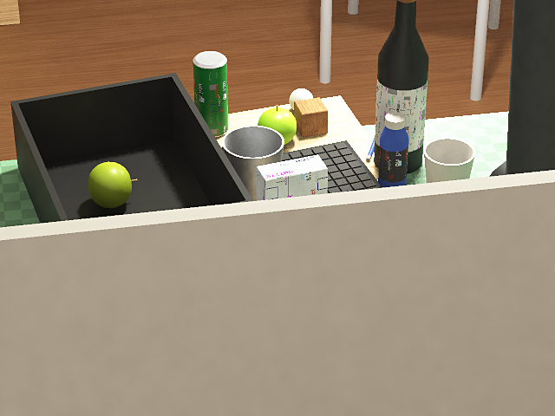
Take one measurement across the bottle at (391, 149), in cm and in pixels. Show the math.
True size ≈ 4.2 cm
Opposite edges: (380, 149), (408, 150)
Size in the image = √((408 − 380)² + (150 − 149)²) = 28 px
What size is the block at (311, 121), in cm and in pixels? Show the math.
True size ≈ 5.9 cm
Opposite edges: (308, 98), (314, 134)
Size in the image = √((314 − 308)² + (134 − 98)²) = 36 px
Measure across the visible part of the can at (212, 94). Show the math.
True size ≈ 5.0 cm
Opposite edges: (194, 94), (226, 94)
Size in the image = 226 − 194 = 32 px
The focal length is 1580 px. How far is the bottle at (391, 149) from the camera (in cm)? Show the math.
Distance from the camera = focal length × true size / size in the image = 1580 × 4.2 / 28 = 237.0 cm
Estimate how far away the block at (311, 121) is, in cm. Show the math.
Distance from the camera = focal length × true size / size in the image = 1580 × 5.9 / 36 = 258.9 cm
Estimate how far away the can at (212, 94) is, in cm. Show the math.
Distance from the camera = focal length × true size / size in the image = 1580 × 5.0 / 32 = 246.9 cm
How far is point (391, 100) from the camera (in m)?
2.375
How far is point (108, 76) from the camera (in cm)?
399.9
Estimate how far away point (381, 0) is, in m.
4.343
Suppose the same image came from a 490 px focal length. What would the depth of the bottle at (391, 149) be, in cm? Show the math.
Distance from the camera = focal length × true size / size in the image = 490 × 4.2 / 28 = 73.5 cm
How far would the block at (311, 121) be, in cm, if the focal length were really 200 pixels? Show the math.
Distance from the camera = focal length × true size / size in the image = 200 × 5.9 / 36 = 32.8 cm
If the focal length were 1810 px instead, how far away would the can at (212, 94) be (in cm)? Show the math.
Distance from the camera = focal length × true size / size in the image = 1810 × 5.0 / 32 = 282.8 cm
